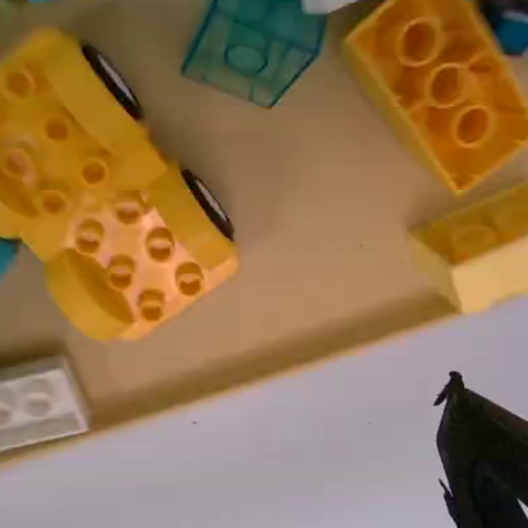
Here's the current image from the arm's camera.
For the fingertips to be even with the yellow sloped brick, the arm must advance 0.077 metres.
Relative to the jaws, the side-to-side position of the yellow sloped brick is 0.102 metres to the right.
